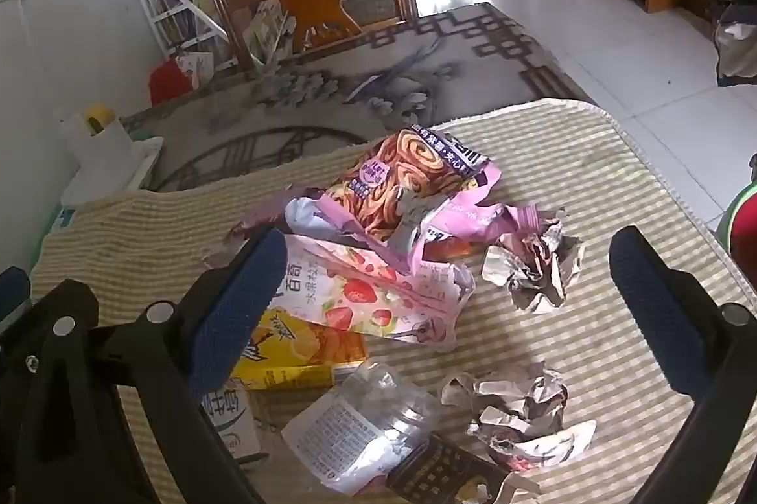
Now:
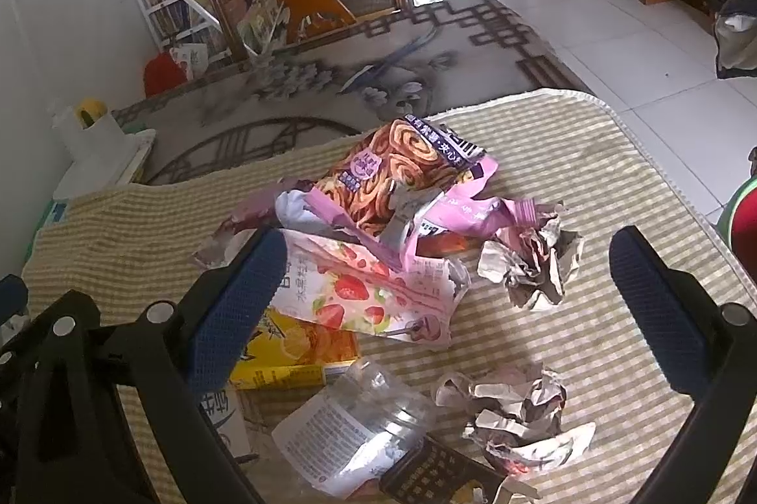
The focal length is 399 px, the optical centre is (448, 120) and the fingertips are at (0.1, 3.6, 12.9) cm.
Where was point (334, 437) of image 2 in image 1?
[343, 434]
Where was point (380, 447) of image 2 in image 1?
[387, 445]
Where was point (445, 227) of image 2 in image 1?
[450, 232]
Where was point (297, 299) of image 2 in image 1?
[306, 302]
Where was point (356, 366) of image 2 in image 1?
[364, 366]
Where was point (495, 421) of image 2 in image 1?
[499, 417]
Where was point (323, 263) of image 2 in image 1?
[332, 268]
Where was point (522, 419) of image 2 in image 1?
[525, 416]
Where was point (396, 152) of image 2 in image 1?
[403, 160]
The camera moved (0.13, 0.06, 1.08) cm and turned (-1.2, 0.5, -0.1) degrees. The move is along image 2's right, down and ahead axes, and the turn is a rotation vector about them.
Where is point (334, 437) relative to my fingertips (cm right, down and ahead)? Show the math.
Match in image 1: (343, 434)
Lens distortion: too large to triangulate
Estimated depth ≈ 15.9 cm
Right of the camera ≈ -6.2 cm
Down from the camera ≈ 17.3 cm
From the fingertips = (right, down, depth) - fingertips = (-6.2, 17.3, 15.9) - (0.1, 3.6, 12.9) = (-6.3, 13.7, 3.0) cm
Between the fingers? no
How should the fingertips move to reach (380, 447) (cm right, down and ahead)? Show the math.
Match in image 1: (387, 445)
Lens distortion: too large to triangulate
Estimated depth ≈ 16.1 cm
Right of the camera ≈ -3.7 cm
Down from the camera ≈ 18.0 cm
From the fingertips = (right, down, depth) - fingertips = (-3.7, 18.0, 16.1) - (0.1, 3.6, 12.9) = (-3.8, 14.4, 3.2) cm
Between the fingers? no
